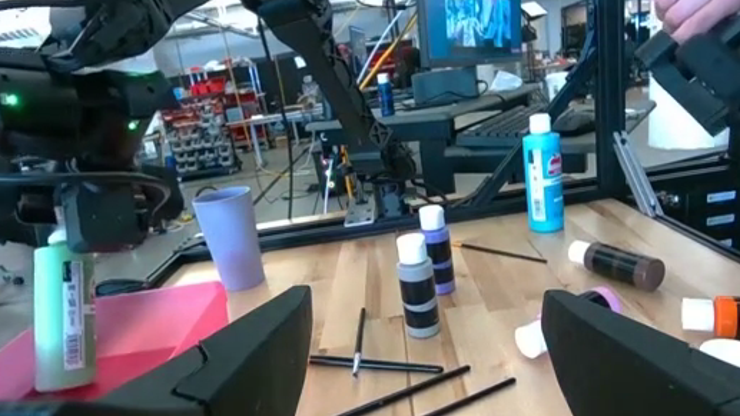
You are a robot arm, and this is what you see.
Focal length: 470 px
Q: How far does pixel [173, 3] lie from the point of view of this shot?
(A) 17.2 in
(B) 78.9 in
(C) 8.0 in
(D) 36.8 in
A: (A)
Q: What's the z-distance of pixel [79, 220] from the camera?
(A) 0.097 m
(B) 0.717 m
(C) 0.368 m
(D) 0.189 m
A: (C)
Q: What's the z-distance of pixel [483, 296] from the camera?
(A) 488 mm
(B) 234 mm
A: (A)
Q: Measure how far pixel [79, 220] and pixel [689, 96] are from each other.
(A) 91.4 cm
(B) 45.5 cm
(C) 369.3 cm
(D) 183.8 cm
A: (B)
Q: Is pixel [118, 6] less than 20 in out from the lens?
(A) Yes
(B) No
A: (A)
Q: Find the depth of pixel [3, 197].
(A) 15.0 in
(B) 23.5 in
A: (A)
